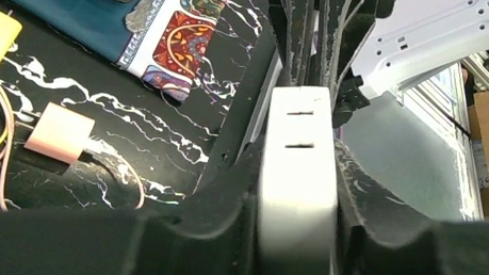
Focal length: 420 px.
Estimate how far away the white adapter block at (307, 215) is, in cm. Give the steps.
Actual size ≈ 1.7 cm
Edges: (257, 214), (336, 216)
Size in the image = sqrt((336 - 257)^2 + (216 - 214)^2) = 79 px
Distance from the camera = focal length * actual size / size in the image = 420 * 1.7 / 79 = 9.0 cm
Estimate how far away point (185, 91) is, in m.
0.494
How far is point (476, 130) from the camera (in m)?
1.076
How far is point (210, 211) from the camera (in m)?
0.081
